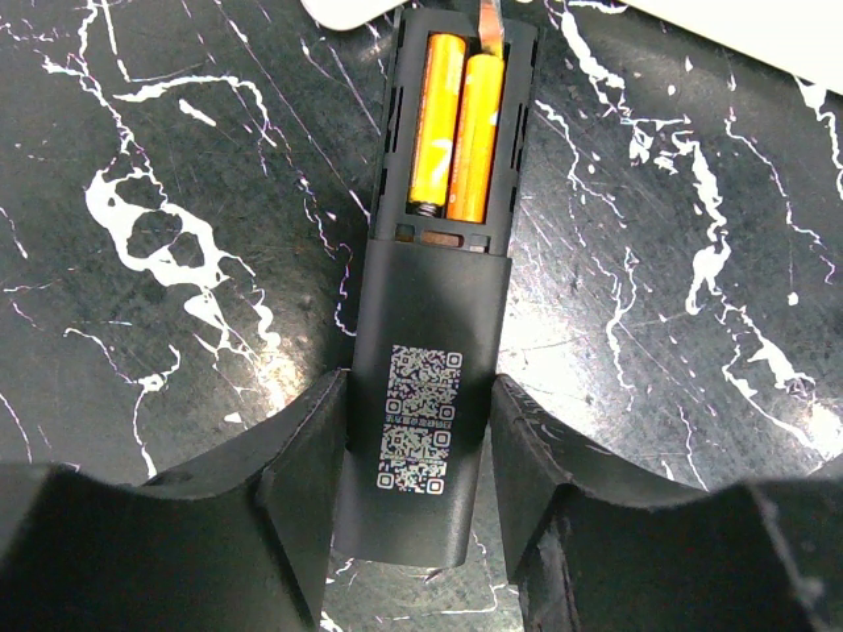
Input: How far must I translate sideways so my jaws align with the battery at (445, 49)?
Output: right by 0.7 centimetres
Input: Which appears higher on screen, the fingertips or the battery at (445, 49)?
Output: the battery at (445, 49)
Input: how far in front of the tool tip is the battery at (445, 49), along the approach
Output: 5.4 centimetres
